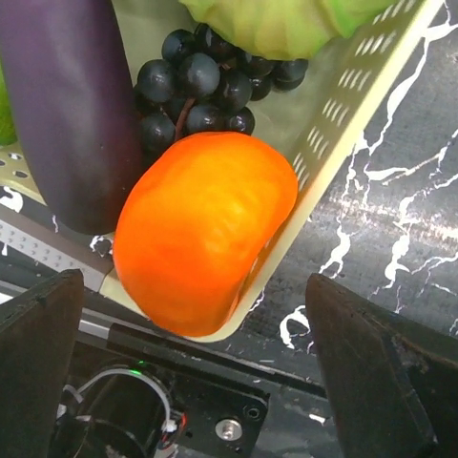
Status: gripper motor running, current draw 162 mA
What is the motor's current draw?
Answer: 162 mA
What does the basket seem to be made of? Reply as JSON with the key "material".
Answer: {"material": "plastic"}
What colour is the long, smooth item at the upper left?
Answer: Dark purple
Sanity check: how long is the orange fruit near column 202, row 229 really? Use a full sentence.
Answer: Measured end to end, the orange fruit near column 202, row 229 is approximately 7.8 cm.
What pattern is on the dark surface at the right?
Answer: It has irregular white veins, like marble.
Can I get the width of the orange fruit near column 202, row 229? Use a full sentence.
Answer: Edge to edge, the orange fruit near column 202, row 229 spans 5.3 cm.
